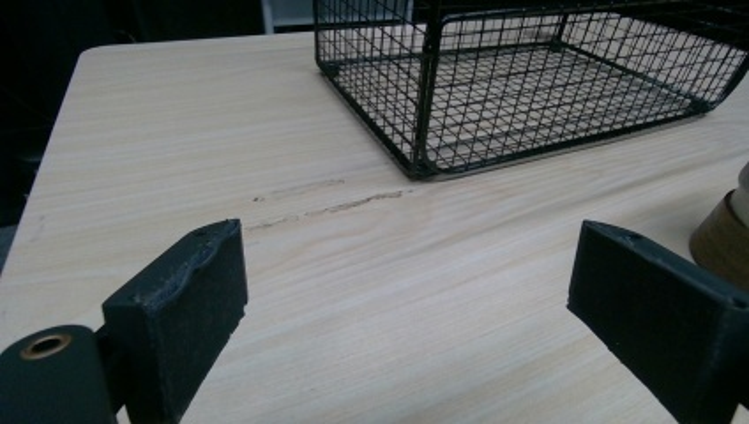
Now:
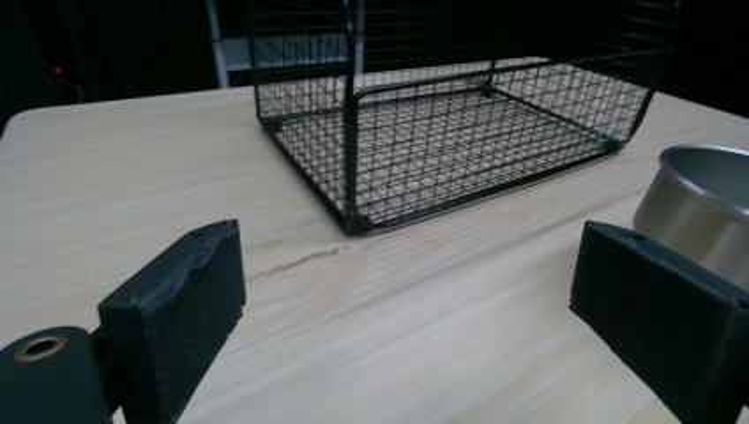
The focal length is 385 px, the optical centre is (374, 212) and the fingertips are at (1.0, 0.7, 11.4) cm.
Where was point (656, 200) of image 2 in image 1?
out of view
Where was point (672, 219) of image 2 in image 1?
out of view
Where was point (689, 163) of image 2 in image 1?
out of view
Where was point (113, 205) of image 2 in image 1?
[179, 138]
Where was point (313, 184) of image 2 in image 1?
[376, 128]
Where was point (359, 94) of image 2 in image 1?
[444, 20]
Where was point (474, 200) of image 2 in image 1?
[545, 153]
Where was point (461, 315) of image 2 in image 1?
[532, 265]
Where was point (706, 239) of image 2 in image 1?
out of view
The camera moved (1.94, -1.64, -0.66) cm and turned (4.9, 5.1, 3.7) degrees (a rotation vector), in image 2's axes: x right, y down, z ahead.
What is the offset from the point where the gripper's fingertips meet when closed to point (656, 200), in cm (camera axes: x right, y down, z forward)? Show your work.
In image 1: out of view, so can't triangulate
Depth by eye ≈ 18.8 cm
Right of the camera = (x − centre x) × depth ÷ focal length = (656 − 374) × 18.8 ÷ 385 = 13.8 cm
Down from the camera = (y − centre y) × depth ÷ focal length = (200 − 212) × 18.8 ÷ 385 = -0.6 cm
Offset = (right, down, depth) − fingertips = (13.8, -0.6, 18.8) − (1.0, 0.7, 11.4) = (12.8, -1.3, 7.4) cm
Between the fingers? no
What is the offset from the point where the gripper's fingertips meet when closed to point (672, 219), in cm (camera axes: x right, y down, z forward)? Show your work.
In image 1: out of view, so can't triangulate
Depth by eye ≈ 17.8 cm
Right of the camera = (x − centre x) × depth ÷ focal length = (672 − 374) × 17.8 ÷ 385 = 13.8 cm
Down from the camera = (y − centre y) × depth ÷ focal length = (219 − 212) × 17.8 ÷ 385 = 0.3 cm
Offset = (right, down, depth) − fingertips = (13.8, 0.3, 17.8) − (1.0, 0.7, 11.4) = (12.8, -0.4, 6.4) cm
Between the fingers? no
